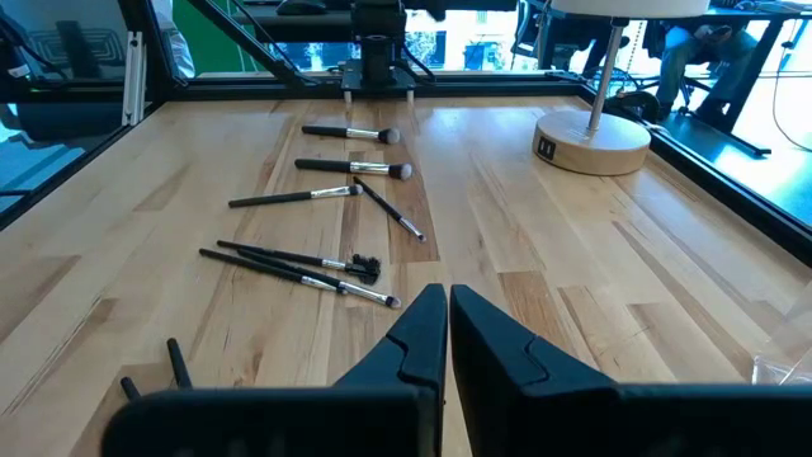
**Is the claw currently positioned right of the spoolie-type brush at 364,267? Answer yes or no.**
yes

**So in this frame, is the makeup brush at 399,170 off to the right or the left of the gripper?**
left

